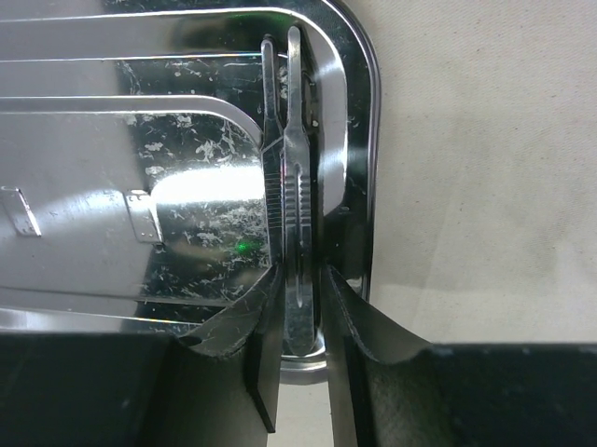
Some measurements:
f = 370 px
How much distance separates the camera from point column 537, row 118?
(A) 5 cm
(B) 11 cm
B
How much distance separates the camera from point column 358, row 323?
(A) 15 cm
(B) 9 cm
(C) 5 cm
(D) 27 cm
B
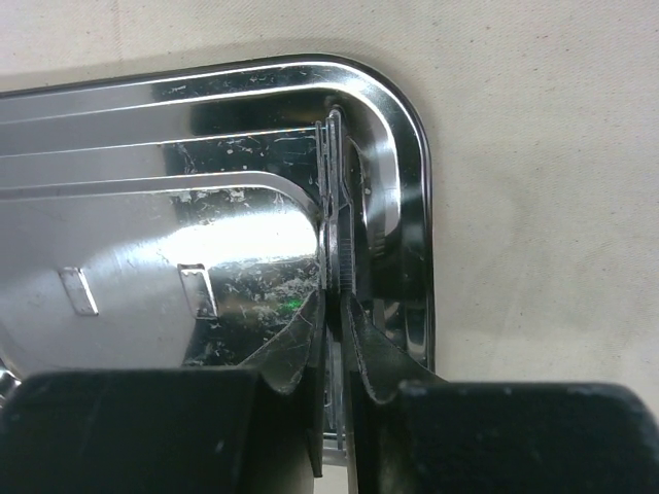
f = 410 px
How much distance separates the camera from point column 192, row 200?
(A) 15 cm
(B) 22 cm
A
How much distance separates the camera from point column 96, row 257?
(A) 17 cm
(B) 9 cm
(C) 29 cm
A
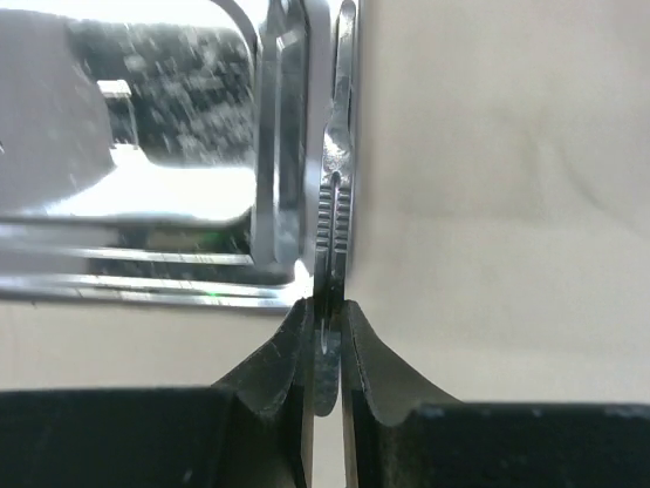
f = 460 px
How much distance separates the camera from point column 4, row 59?
(A) 25 cm
(B) 18 cm
(C) 9 cm
(D) 12 cm
B
How much distance separates the camera from point column 196, row 47?
(A) 17 cm
(B) 9 cm
(C) 31 cm
A
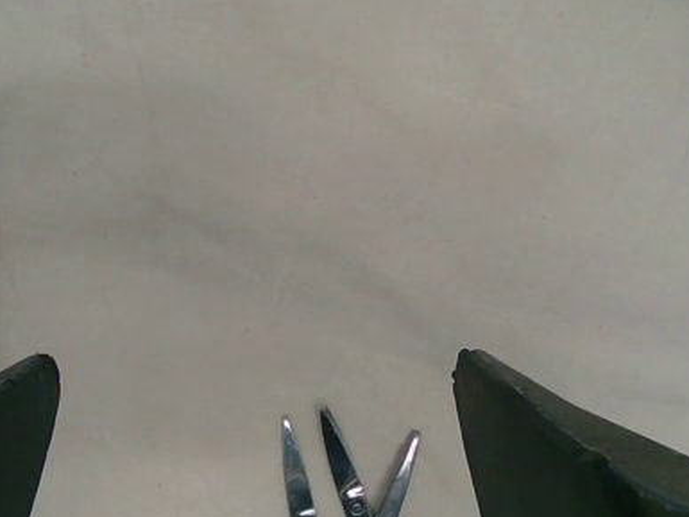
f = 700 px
How much distance separates the camera from point column 25, row 25?
(A) 48 cm
(B) 22 cm
B
How much distance separates the camera from point column 240, row 485?
(A) 77 cm
(B) 27 cm
(C) 129 cm
(D) 46 cm
B
